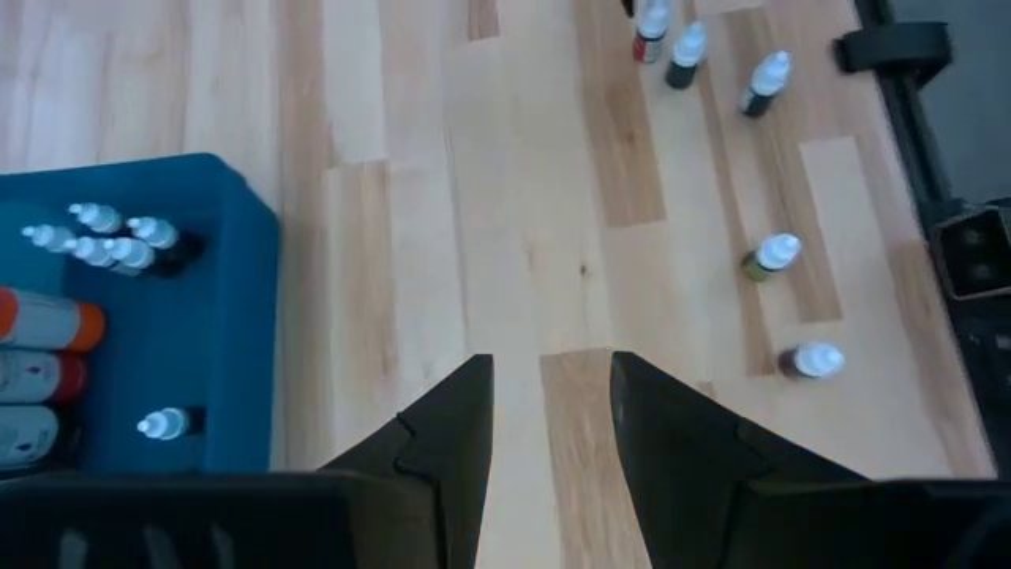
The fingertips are 0.202 m off the table.
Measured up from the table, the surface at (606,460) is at 0.000 m.
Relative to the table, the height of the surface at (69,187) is 0.053 m.
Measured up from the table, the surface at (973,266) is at 0.029 m.
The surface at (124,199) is 0.038 m above the table.
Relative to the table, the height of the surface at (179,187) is 0.042 m.
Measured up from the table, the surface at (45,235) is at 0.045 m.
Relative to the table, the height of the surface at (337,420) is 0.000 m.
